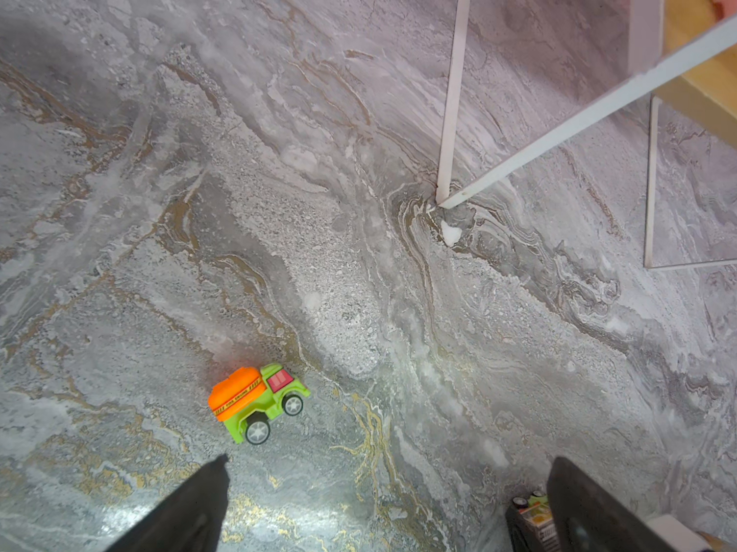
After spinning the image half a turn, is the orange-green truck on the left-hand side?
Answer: no
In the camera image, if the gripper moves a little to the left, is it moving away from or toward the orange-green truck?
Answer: toward
